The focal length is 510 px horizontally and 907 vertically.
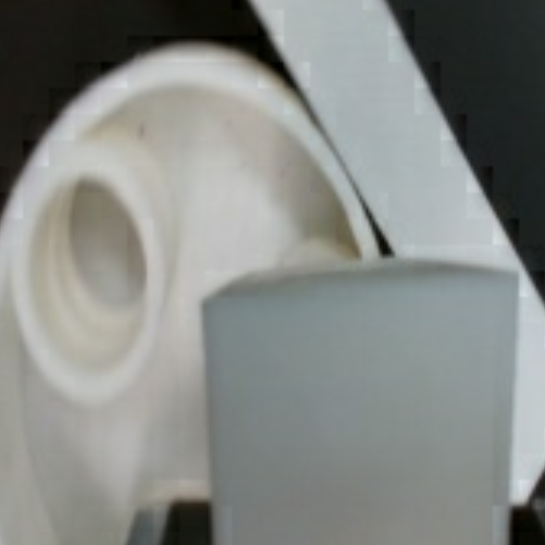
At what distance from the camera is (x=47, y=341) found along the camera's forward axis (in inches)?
4.87

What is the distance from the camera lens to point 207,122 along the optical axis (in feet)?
0.442

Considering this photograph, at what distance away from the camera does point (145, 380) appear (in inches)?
5.76

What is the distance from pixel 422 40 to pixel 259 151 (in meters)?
0.050

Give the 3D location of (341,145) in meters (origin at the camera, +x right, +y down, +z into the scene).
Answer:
(0.016, -0.016, 0.116)

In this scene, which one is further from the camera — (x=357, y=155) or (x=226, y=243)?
(x=226, y=243)

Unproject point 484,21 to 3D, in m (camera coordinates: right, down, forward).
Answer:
(0.060, -0.040, 0.142)

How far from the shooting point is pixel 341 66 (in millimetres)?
113

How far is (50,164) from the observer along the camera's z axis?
0.386ft

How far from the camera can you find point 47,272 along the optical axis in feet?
0.419

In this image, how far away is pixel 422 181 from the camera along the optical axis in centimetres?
11.7

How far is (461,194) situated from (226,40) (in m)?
0.066

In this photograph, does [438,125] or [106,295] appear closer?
[438,125]

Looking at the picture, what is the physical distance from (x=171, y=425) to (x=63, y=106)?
57mm

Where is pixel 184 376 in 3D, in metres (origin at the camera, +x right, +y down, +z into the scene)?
(-0.024, 0.016, 0.146)

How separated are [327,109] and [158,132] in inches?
1.81

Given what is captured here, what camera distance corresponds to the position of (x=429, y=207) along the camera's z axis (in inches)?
4.66

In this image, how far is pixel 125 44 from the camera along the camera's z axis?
141 mm

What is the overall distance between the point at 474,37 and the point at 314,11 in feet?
0.189

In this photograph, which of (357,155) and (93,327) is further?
(93,327)
